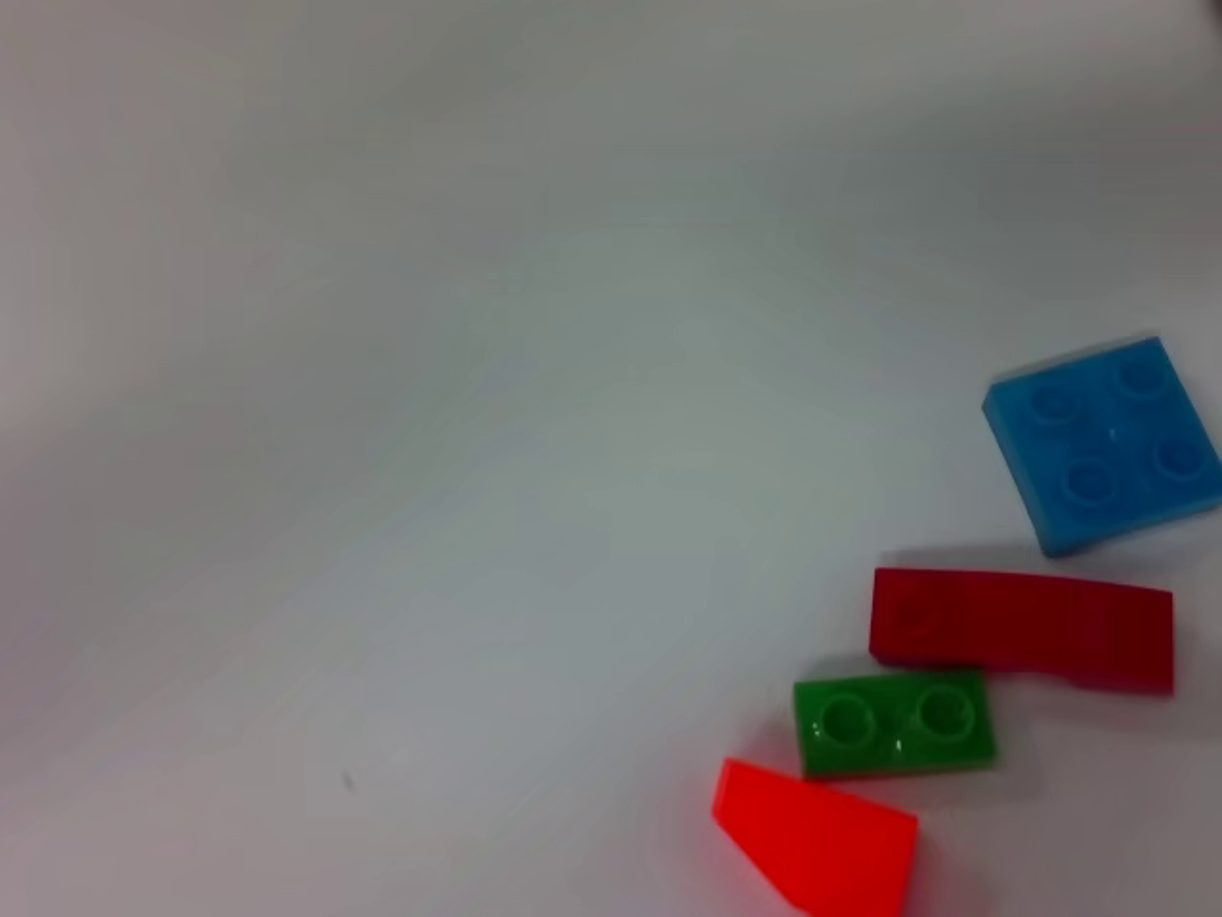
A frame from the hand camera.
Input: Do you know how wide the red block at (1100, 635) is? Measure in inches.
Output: 0.6 in or so.
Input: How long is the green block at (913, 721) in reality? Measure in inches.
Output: 1.3 in or so.
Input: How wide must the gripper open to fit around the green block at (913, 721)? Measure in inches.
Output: About 0.6 in across.
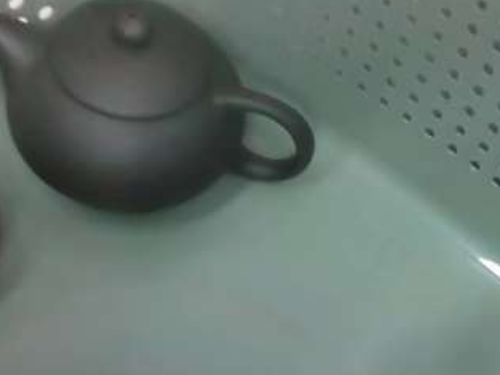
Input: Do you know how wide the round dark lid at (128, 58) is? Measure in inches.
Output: 2.1 in or so.
